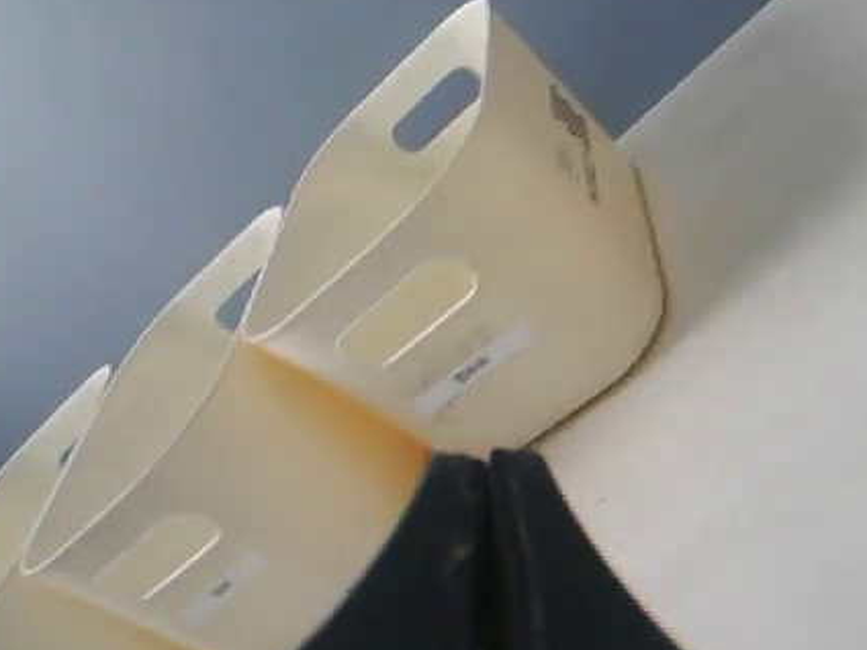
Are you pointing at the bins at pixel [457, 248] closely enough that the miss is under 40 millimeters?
no
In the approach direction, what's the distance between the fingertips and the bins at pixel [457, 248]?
Around 31.4 centimeters to go.
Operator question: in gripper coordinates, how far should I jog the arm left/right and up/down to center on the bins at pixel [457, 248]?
Move 1.2 centimeters to the left and 7.9 centimeters down.
